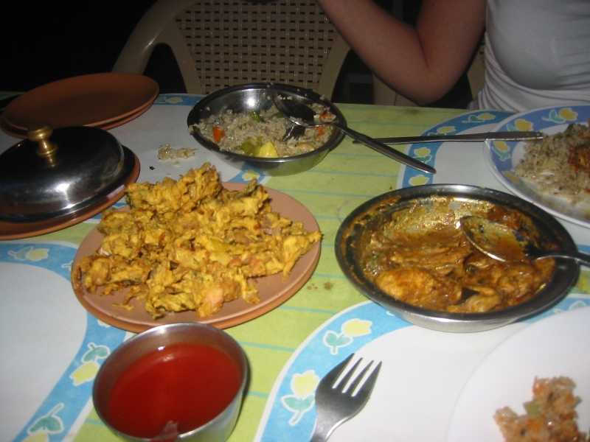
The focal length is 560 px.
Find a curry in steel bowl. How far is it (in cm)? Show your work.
Location: (446, 262)
Endpoints: (335, 242), (577, 273)
Span in the image = √((577 − 335)² + (273 − 242)²) = 244 px
Actual span ≈ 16.7 cm
Distance = focal length × actual span ÷ span in the image = 560 × 16.7 ÷ 244 = 38.3 cm
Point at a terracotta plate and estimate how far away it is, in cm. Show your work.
Location: (231, 309)
Endpoints: (90, 311), (318, 255)
Span in the image = √((318 − 90)² + (311 − 255)²) = 235 px
Actual span ≈ 15.6 cm
Distance = focal length × actual span ÷ span in the image = 560 × 15.6 ÷ 235 = 37.2 cm
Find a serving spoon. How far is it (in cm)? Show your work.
Location: (311, 121)
Endpoints: (273, 98), (435, 172)
Span in the image = √((435 − 273)² + (172 − 98)²) = 178 px
Actual span ≈ 17.9 cm
Distance = focal length × actual span ÷ span in the image = 560 × 17.9 ÷ 178 = 56.3 cm
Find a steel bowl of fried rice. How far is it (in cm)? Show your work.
Location: (263, 129)
Endpoints: (186, 118), (341, 139)
Span in the image = √((341 − 186)² + (139 − 118)²) = 156 px
Actual span ≈ 15.4 cm
Distance = focal length × actual span ÷ span in the image = 560 × 15.4 ÷ 156 = 55.3 cm
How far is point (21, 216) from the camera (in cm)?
47.0
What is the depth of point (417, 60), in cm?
65.3
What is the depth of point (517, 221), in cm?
39.5
